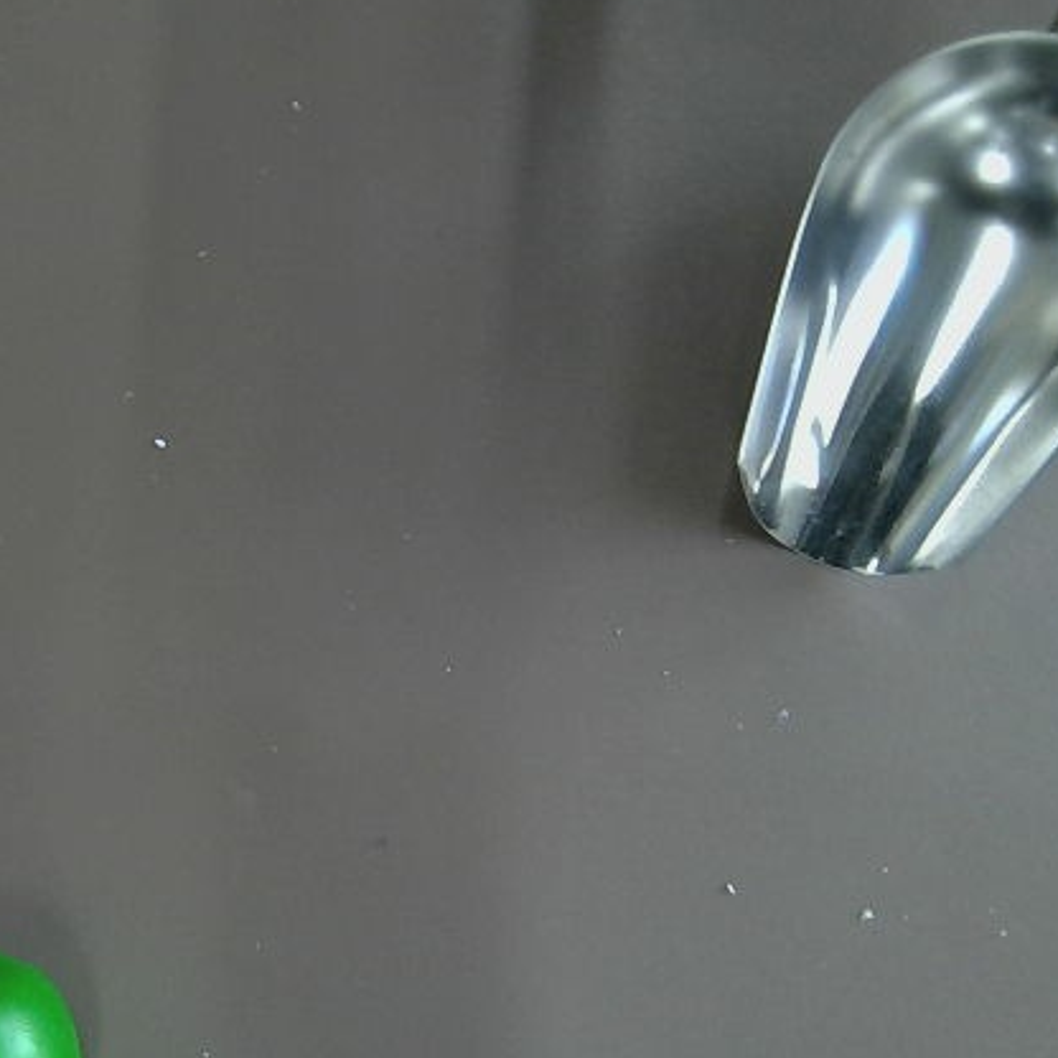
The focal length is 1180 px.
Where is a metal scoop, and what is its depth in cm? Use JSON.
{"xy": [977, 278], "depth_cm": 32.8}
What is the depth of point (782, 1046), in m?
0.350
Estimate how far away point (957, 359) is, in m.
0.328
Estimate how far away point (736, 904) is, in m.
0.354
